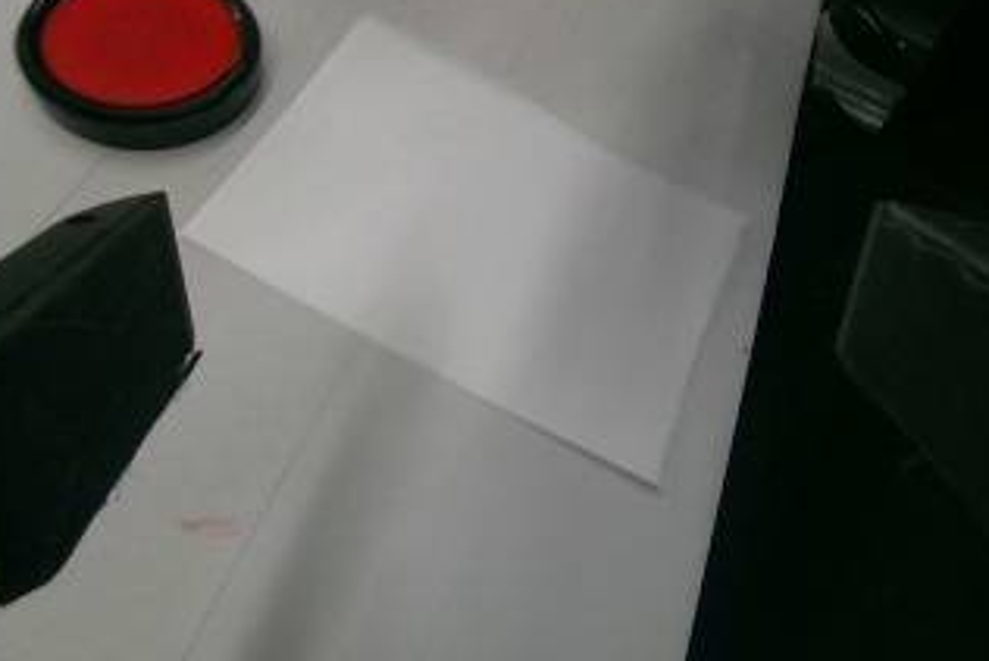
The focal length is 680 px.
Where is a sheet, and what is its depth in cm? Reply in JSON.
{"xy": [480, 270], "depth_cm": 20.5}
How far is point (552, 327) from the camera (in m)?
0.20
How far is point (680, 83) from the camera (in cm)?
26.2
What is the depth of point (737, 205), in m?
0.24
